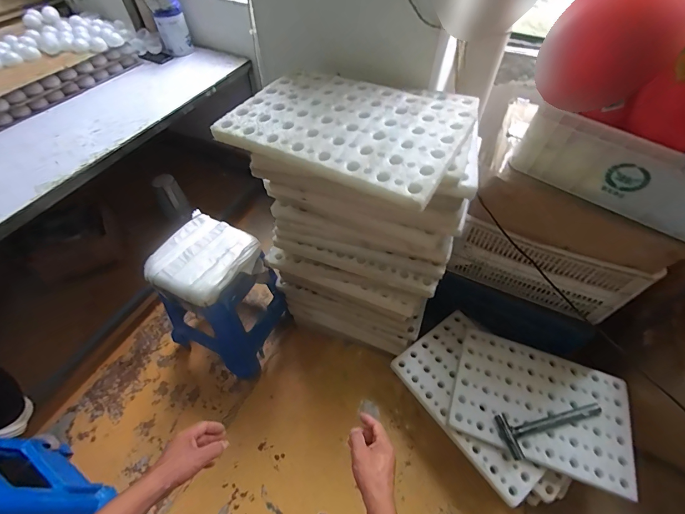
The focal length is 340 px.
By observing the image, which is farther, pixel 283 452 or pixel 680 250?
pixel 283 452

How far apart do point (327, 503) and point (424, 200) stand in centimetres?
107.6

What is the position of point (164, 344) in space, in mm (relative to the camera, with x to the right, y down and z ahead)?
(-791, 390, 1516)

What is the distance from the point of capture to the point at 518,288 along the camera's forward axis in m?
1.231

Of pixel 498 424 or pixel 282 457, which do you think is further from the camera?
pixel 282 457

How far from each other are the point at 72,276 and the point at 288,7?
1.513 m

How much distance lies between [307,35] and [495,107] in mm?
684

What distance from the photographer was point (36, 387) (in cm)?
135.1

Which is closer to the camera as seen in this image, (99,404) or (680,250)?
(680,250)

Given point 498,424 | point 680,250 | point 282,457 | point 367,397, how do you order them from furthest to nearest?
point 367,397, point 282,457, point 498,424, point 680,250

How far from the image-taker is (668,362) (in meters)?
1.050

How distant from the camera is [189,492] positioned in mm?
1188

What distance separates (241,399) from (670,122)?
4.982ft

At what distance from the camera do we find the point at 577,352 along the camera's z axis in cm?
122.5

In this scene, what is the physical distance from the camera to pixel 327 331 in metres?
1.429

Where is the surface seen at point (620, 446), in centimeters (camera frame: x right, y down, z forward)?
(84.8, 57.7, 104.2)

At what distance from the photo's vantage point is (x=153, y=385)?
56.01 inches

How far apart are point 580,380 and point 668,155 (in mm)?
782

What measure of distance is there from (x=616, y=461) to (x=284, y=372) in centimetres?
113.9

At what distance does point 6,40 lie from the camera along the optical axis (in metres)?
1.359

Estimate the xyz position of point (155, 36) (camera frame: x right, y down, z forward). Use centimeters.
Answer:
(-86.4, -101.9, 158.4)

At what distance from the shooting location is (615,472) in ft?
3.266

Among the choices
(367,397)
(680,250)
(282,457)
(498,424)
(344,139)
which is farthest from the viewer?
(367,397)
